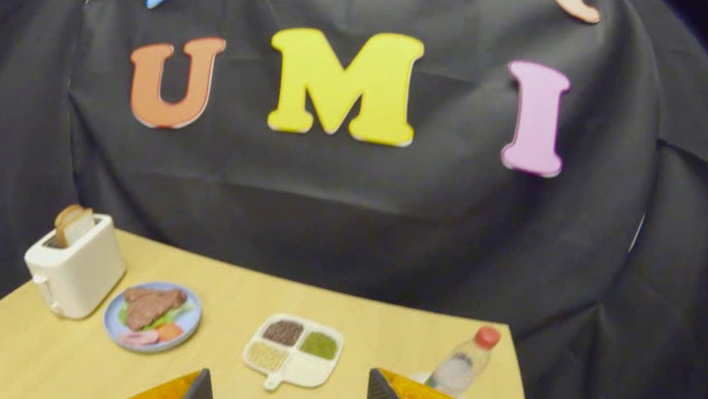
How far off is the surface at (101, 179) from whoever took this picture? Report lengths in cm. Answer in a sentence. Looking through the camera, the surface at (101, 179) is about 76.3 centimetres away.
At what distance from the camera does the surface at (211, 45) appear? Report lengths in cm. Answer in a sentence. The distance from the camera to the surface at (211, 45) is 62.7 centimetres.
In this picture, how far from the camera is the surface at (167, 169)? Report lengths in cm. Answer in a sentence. In camera coordinates, the surface at (167, 169) has a depth of 73.6 centimetres.
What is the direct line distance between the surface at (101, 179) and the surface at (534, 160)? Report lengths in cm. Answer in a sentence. The distance separating the surface at (101, 179) and the surface at (534, 160) is roughly 123.2 centimetres.
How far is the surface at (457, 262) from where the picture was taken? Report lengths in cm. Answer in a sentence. From where the picture was taken, the surface at (457, 262) is about 74.5 centimetres away.
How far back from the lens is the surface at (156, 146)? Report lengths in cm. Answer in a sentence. The camera depth at the surface at (156, 146) is 71.9 centimetres.
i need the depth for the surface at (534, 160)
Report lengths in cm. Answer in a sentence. The surface at (534, 160) lies at roughly 65.0 centimetres from the camera.
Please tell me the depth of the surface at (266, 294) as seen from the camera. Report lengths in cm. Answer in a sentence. Along the camera's viewing axis, the surface at (266, 294) is 66.3 centimetres out.
